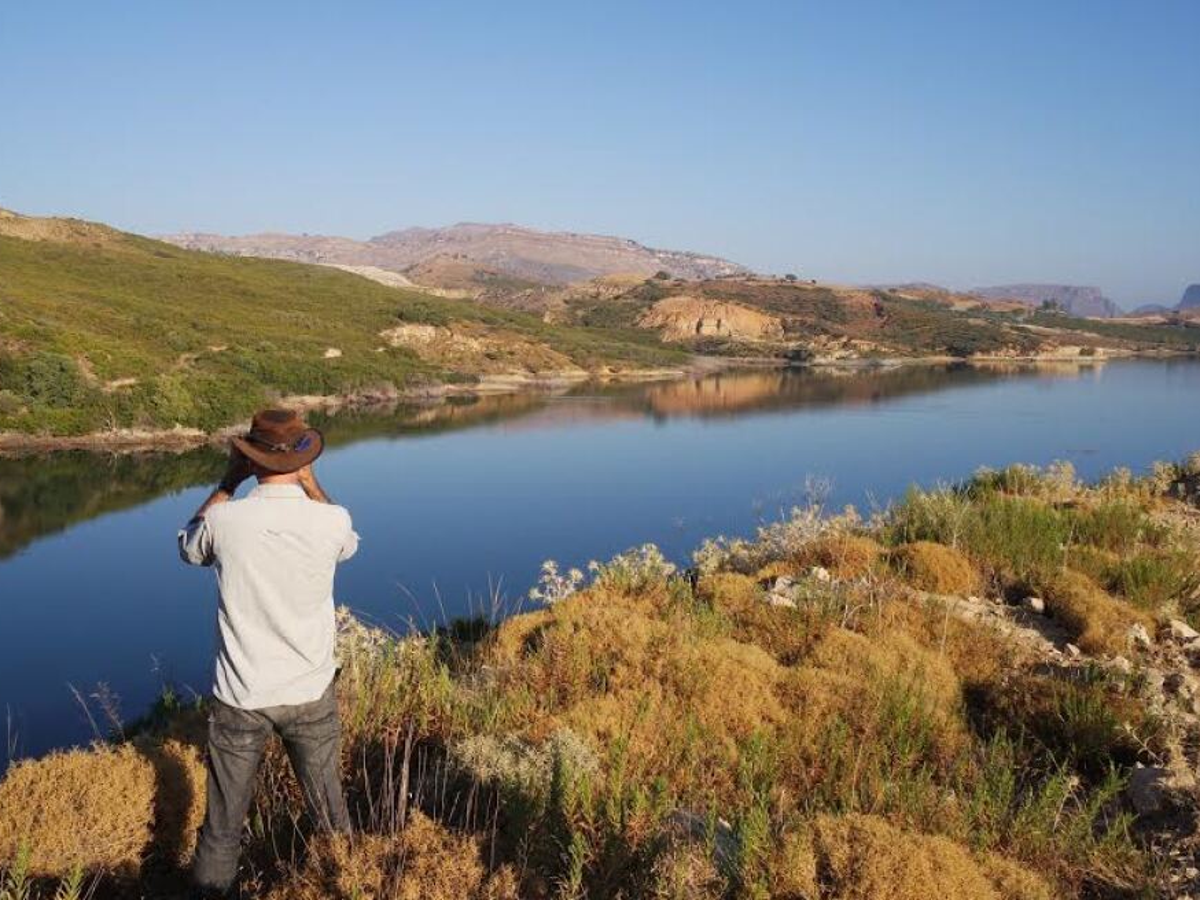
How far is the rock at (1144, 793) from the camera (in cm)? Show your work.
Edge pixels: (1147, 765), (1147, 814)
Physical size ≈ 24.2 cm
Apparent size = 814 - 765 = 49 px
Focal length ≈ 880 px
Distance from the camera = focal length * physical size / apparent size = 880 * 24.2 / 49 = 434.6 cm
